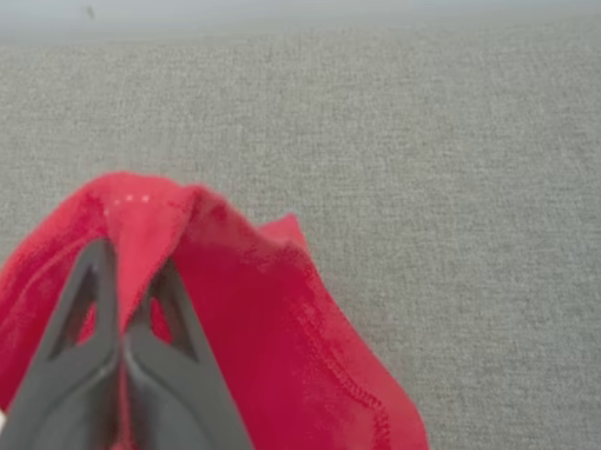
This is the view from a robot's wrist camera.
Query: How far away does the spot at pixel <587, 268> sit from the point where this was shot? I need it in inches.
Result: 11
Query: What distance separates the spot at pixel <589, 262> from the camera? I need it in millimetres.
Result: 272
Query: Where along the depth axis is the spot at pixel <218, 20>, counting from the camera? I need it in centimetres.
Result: 49
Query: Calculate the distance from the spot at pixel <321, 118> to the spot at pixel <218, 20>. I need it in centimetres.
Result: 21
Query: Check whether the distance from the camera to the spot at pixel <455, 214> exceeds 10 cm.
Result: yep
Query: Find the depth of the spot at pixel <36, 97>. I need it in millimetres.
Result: 310
